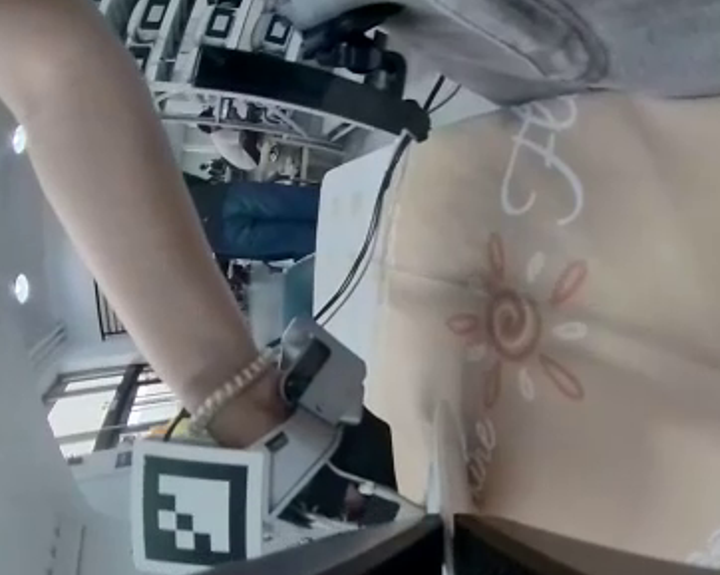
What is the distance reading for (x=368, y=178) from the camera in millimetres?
363

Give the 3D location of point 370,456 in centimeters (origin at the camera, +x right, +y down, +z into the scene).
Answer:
(0.2, 10.2, 16.6)

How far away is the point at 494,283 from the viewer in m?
0.161

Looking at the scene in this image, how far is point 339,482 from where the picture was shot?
14.8 centimetres

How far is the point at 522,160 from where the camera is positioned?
0.494ft

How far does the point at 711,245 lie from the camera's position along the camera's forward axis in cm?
6.6

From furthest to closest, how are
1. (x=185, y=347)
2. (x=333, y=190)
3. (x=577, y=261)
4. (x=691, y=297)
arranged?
(x=333, y=190) > (x=185, y=347) > (x=577, y=261) > (x=691, y=297)

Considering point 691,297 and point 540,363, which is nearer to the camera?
point 691,297

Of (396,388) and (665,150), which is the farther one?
(396,388)

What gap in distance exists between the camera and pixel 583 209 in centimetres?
11.5

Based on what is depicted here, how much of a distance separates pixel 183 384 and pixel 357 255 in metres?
0.260

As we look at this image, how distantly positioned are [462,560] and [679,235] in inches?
5.57

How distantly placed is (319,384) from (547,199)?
0.512 ft

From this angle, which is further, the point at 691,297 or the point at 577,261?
the point at 577,261

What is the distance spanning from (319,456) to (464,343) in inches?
4.31

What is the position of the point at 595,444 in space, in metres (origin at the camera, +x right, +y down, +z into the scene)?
(0.101, 0.065, 0.091)

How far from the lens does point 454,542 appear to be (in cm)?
6.4

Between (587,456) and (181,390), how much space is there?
0.693 ft

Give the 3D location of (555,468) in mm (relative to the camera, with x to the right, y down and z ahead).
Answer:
(92, 86, 105)

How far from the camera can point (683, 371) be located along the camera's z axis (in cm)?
6.7

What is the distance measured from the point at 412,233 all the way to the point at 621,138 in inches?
6.56

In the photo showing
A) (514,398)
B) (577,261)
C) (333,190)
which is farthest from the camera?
(333,190)

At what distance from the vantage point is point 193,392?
155 mm
